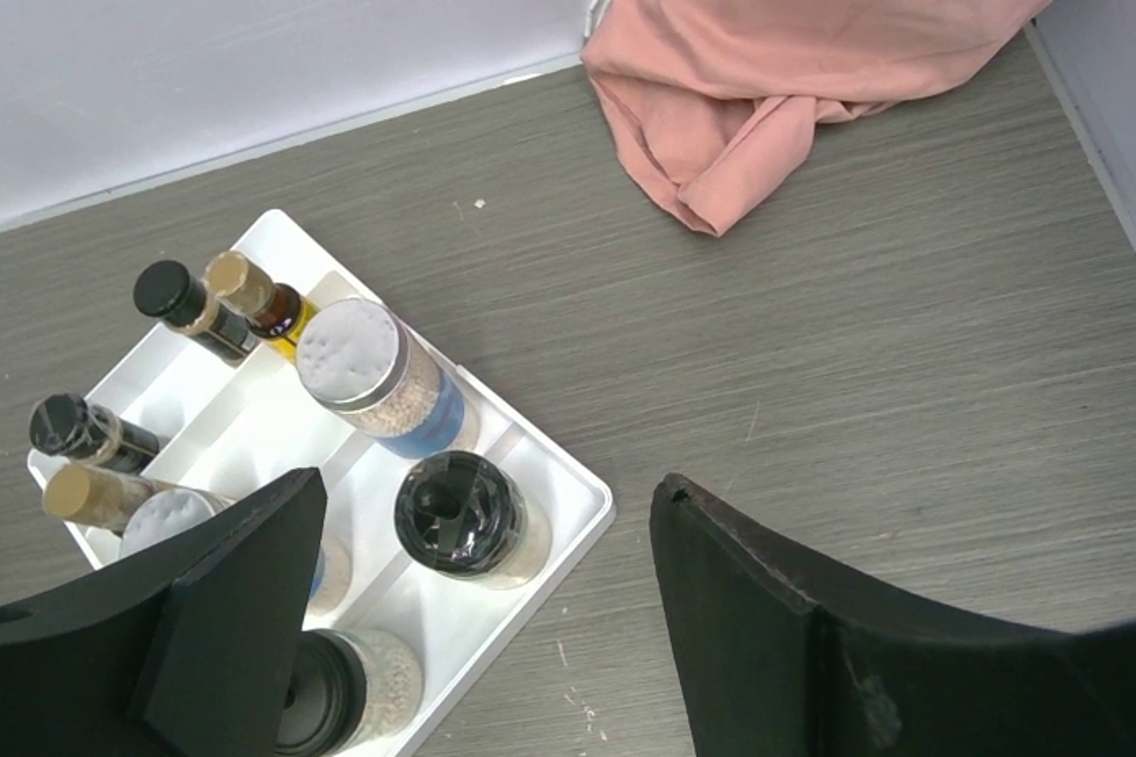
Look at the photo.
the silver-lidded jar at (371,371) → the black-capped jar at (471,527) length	90 mm
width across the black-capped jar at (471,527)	58 mm
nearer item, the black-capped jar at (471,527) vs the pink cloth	the black-capped jar
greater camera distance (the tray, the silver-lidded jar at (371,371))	the tray
